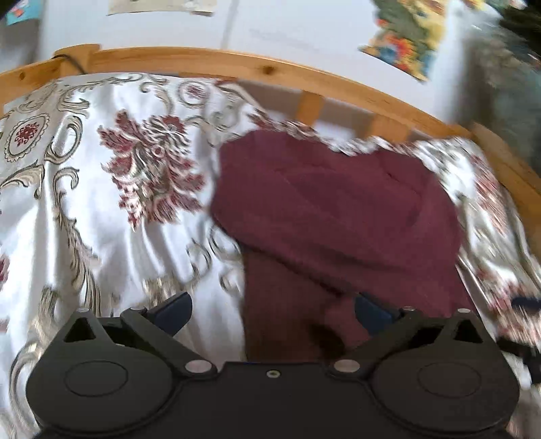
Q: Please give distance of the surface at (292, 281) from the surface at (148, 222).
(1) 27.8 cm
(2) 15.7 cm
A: (2)
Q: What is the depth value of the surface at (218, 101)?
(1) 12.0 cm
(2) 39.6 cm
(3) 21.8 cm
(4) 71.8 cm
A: (2)
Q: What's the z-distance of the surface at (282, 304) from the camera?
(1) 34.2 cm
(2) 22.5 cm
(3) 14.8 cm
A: (2)
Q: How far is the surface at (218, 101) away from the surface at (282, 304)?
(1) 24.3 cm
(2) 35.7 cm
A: (2)
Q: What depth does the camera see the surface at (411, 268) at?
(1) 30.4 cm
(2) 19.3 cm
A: (1)
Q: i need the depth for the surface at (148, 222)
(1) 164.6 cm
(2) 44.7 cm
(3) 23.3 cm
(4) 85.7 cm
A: (3)
